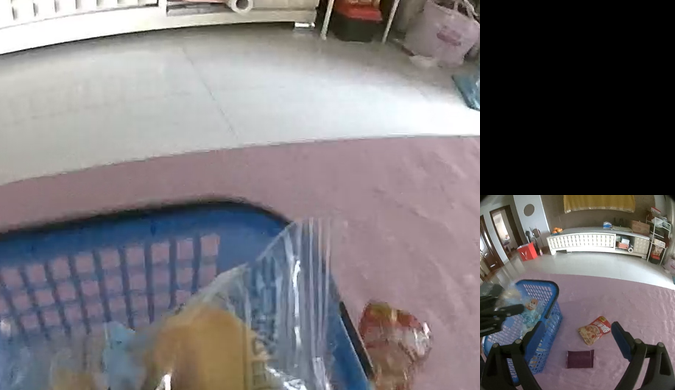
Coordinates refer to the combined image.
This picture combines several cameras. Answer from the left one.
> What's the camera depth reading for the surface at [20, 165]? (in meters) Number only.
0.97
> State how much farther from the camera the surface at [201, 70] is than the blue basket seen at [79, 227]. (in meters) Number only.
1.15
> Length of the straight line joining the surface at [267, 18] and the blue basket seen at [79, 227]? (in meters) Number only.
1.52
